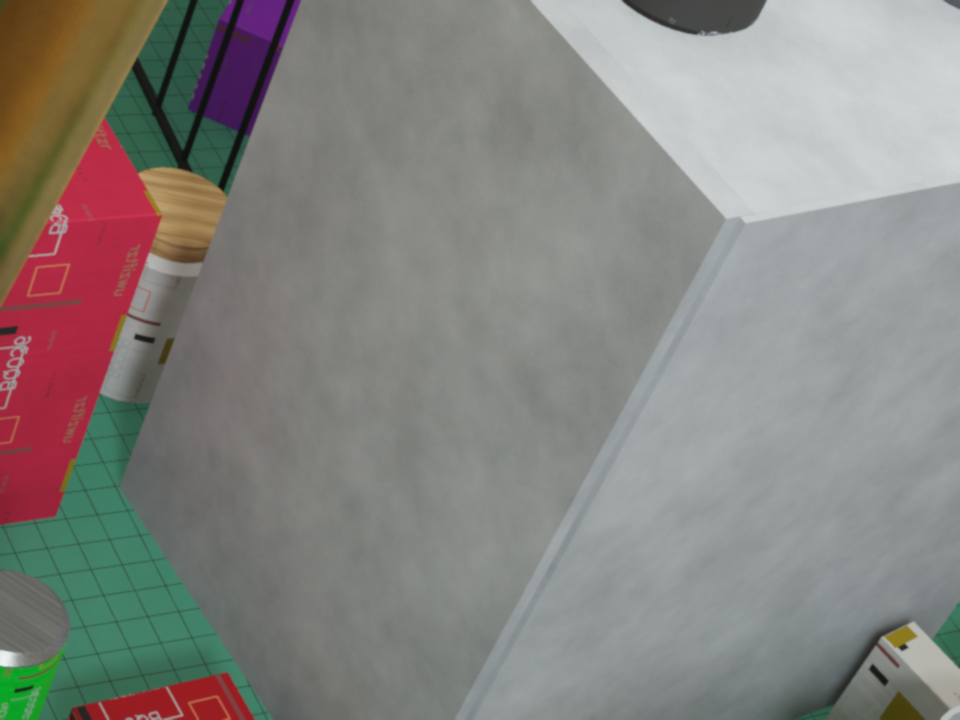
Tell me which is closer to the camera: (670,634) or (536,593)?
(536,593)

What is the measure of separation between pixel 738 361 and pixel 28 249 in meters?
0.29

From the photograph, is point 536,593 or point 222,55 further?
point 222,55

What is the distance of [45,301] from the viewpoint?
45.27 inches

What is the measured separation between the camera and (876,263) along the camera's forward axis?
1015mm

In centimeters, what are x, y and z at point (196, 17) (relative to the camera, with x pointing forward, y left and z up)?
(164.2, 18.7, 22.6)

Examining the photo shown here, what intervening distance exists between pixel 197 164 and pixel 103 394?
0.766ft

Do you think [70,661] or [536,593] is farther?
[70,661]

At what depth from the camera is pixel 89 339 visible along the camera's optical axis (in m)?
1.19

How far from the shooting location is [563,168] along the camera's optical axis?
3.251ft

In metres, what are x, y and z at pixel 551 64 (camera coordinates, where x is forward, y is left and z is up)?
(0.986, -0.028, 0.117)

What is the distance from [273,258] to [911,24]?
310 millimetres

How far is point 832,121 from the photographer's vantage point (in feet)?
3.29

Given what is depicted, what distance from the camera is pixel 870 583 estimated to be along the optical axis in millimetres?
1274

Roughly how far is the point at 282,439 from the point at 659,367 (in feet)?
0.86

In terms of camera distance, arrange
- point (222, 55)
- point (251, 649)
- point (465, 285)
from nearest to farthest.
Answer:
point (465, 285) < point (251, 649) < point (222, 55)

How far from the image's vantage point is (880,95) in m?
1.03

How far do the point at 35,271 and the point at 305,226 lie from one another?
0.12 metres

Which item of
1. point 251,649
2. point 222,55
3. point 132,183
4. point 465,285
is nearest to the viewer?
point 465,285

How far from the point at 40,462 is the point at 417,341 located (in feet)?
0.82

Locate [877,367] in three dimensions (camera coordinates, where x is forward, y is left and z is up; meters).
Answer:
(1.088, -0.174, -0.003)

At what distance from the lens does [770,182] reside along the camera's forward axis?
0.95 metres

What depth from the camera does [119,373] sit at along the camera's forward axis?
1.33 metres
